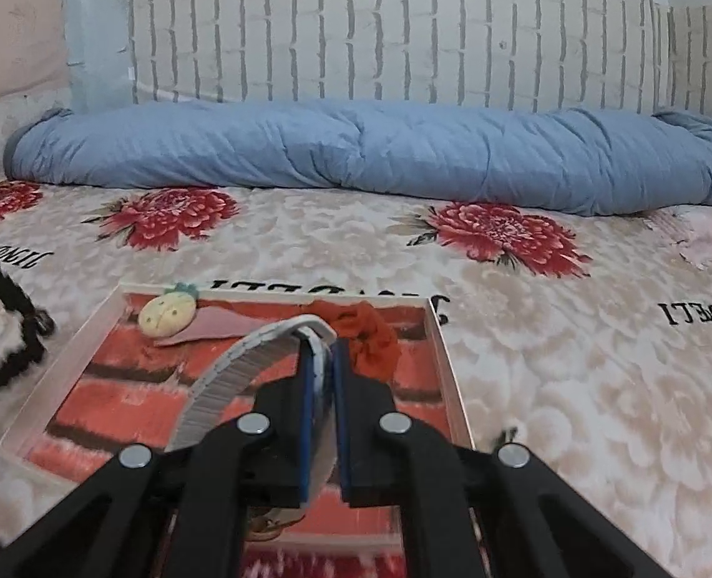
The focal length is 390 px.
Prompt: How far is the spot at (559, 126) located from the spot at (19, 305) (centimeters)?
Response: ~91.9 centimeters

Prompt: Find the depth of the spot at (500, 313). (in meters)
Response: ~0.405 meters

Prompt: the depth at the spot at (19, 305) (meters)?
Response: ~0.141 meters

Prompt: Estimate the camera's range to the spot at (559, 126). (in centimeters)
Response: ~70.8 centimeters

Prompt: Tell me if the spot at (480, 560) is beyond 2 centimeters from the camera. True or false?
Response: true

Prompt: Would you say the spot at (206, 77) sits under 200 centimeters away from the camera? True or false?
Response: true

